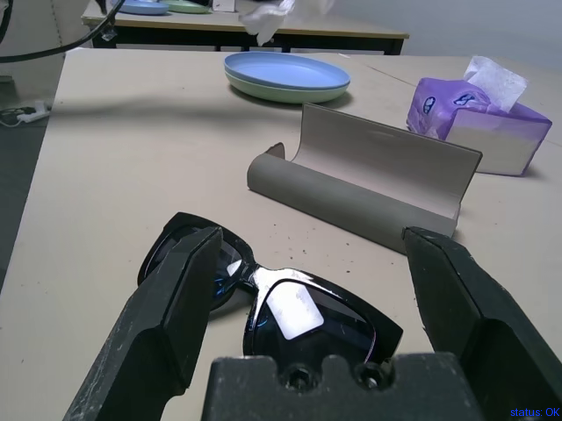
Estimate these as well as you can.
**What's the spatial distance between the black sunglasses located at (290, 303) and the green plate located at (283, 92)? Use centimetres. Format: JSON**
{"value_cm": 35.2}

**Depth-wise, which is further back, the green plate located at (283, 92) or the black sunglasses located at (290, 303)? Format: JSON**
{"value": "green plate"}

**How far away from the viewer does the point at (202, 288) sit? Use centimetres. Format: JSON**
{"value_cm": 10.4}

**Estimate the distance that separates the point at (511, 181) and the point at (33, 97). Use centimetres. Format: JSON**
{"value_cm": 281.6}

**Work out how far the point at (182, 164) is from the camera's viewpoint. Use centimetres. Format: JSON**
{"value_cm": 29.5}

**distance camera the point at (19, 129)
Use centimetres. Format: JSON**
{"value_cm": 211.8}

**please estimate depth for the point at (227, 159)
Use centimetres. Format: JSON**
{"value_cm": 31.4}

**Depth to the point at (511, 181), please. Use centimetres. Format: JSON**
{"value_cm": 34.7}

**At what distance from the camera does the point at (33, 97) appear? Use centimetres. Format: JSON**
{"value_cm": 231.2}

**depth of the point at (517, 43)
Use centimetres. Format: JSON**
{"value_cm": 146.1}

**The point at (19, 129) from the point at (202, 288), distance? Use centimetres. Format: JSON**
{"value_cm": 260.8}

